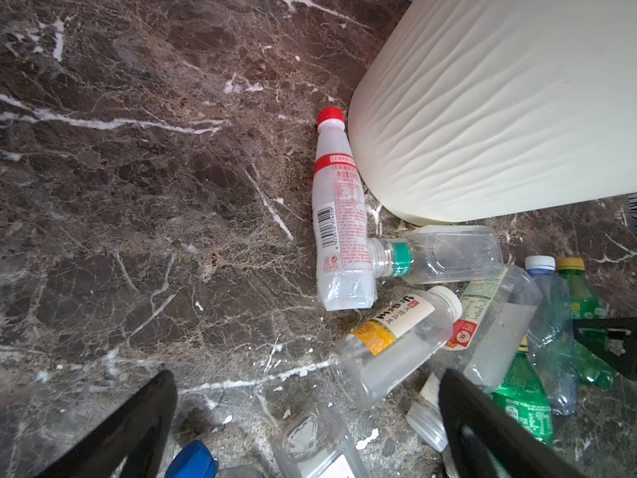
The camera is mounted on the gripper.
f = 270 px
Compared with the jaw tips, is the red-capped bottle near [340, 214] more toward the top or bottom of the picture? top
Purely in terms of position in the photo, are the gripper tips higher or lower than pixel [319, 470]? higher
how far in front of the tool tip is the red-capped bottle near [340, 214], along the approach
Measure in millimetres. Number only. 167
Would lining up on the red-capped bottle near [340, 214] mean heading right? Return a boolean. true
